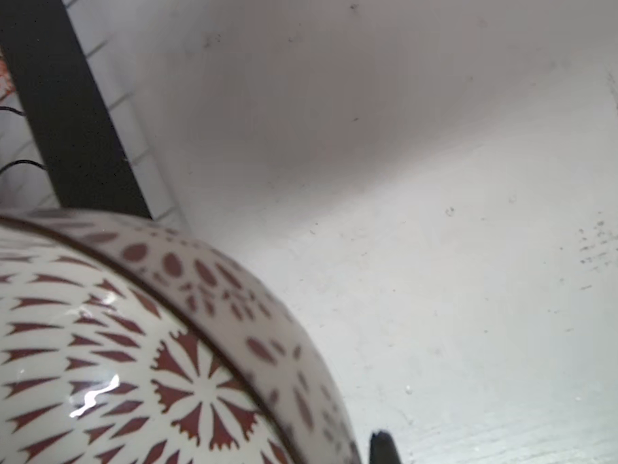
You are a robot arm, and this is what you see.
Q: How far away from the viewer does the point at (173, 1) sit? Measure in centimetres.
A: 26.5 centimetres
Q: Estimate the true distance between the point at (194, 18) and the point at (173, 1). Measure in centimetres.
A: 1.8 centimetres
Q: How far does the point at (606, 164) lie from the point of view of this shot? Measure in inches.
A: 7.3 inches
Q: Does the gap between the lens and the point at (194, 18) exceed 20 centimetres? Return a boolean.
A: True
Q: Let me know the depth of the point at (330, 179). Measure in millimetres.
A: 235 millimetres
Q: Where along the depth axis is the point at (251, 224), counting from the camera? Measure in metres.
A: 0.255 metres
